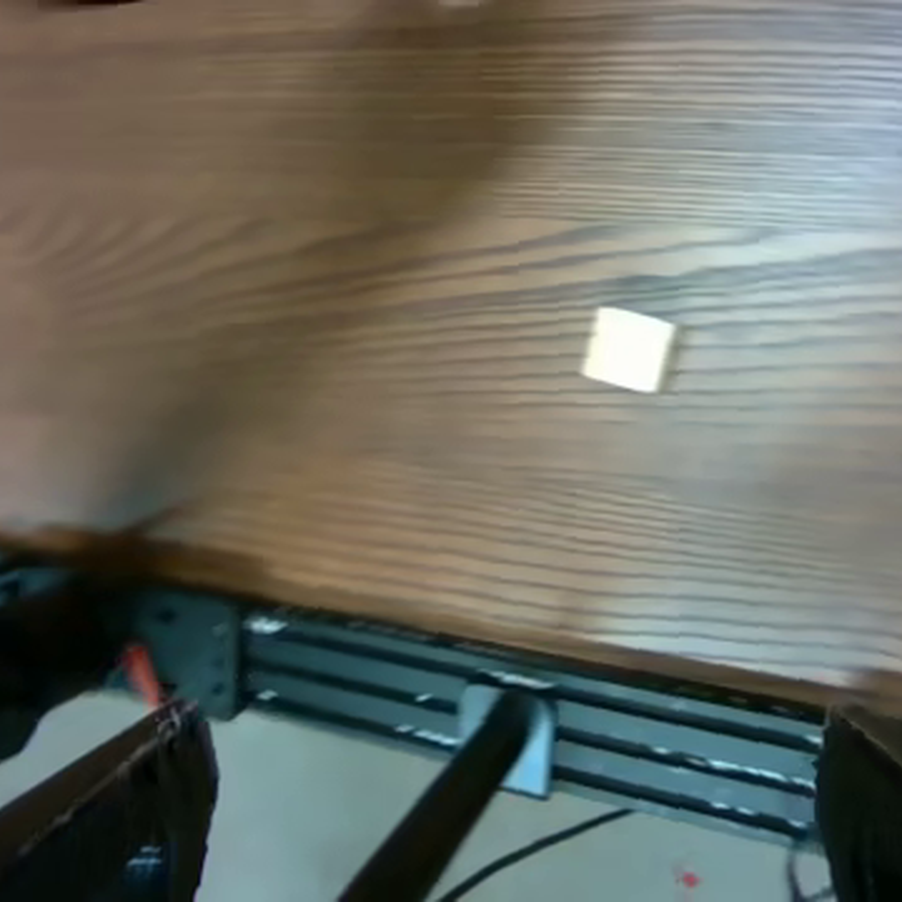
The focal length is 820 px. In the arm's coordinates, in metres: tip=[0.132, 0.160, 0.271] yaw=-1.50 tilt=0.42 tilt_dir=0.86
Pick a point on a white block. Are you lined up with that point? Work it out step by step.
White block: pixel (632, 339)
Going straight down, the gripper lands at: (705, 443)
Error right in the picture ≈ -0.030 m
Error up in the picture ≈ 0.046 m
Picture right, in the arm's axes = (cos(yaw), sin(yaw)) = (cos(-1.50), sin(-1.50)) = (0.071, -0.997)
Picture up, in the arm's axes = (-sin(yaw), cos(yaw)) = (0.997, 0.071)
Move = error right × picture right + error up × picture up = -0.030 × (0.071, -0.997) + 0.046 × (0.997, 0.071) = (0.044, 0.033) m
New position = tip + move = (0.132, 0.160) + (0.044, 0.033) = (0.176, 0.193) m
Distance to move = √(0.044² + 0.033²) = 0.055 m
Lined up (within 0.02 m)? 0.055 ≥ 0.02, so no
